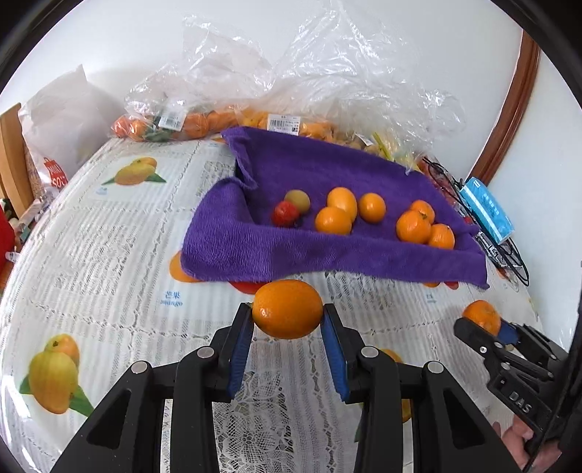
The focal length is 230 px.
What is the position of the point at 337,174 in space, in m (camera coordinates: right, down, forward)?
(0.069, -0.092, 0.322)

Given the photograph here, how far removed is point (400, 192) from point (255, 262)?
0.30m

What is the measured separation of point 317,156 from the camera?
322 millimetres

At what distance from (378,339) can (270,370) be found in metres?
0.09

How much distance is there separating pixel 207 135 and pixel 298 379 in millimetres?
359

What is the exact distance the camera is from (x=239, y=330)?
86 millimetres

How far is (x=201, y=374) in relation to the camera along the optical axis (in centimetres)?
5.9

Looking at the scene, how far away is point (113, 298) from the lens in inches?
4.85

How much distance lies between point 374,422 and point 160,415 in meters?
0.07

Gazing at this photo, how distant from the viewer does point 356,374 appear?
0.07 metres

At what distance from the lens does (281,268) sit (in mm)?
167

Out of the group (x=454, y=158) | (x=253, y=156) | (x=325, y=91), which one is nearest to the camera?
(x=253, y=156)

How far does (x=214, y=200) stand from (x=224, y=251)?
0.04m

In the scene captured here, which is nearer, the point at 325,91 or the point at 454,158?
the point at 325,91

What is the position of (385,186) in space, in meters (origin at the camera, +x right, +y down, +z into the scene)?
(0.156, -0.084, 0.345)

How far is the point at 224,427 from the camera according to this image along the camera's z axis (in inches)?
3.51

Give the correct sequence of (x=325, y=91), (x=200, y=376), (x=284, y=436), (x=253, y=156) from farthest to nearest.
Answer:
(x=325, y=91) → (x=253, y=156) → (x=284, y=436) → (x=200, y=376)

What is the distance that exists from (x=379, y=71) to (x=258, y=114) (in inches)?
8.48

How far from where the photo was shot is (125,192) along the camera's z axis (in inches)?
7.78

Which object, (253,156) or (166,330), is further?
(253,156)

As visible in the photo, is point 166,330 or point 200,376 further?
point 166,330

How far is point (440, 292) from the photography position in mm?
214

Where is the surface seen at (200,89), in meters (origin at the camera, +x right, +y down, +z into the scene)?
(-0.117, -0.197, 0.235)
